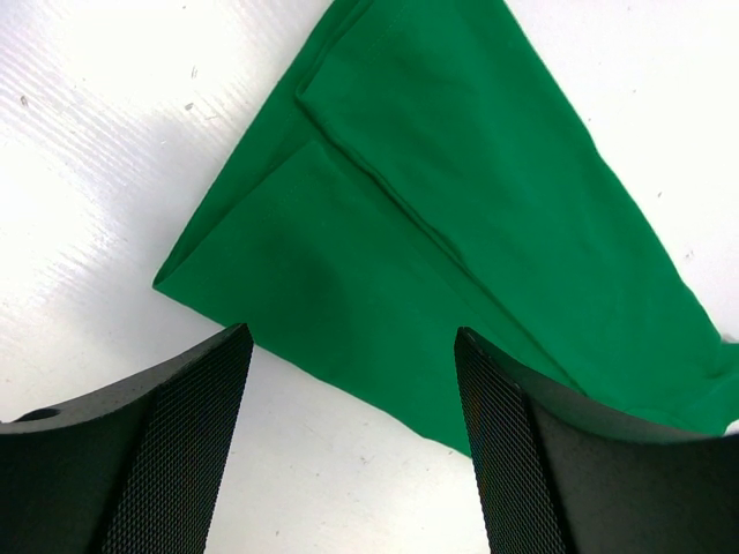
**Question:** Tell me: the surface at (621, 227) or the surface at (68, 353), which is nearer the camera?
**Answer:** the surface at (68, 353)

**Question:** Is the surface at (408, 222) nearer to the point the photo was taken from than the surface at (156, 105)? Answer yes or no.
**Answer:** no

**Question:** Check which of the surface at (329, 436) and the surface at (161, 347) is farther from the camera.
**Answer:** the surface at (329, 436)

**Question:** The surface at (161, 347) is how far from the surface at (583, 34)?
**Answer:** approx. 31.9 cm

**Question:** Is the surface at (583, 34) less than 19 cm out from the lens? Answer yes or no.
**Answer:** no

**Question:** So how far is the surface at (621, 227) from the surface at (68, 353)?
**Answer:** approx. 37.4 cm

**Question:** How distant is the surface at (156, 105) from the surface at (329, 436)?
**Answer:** approx. 22.2 cm

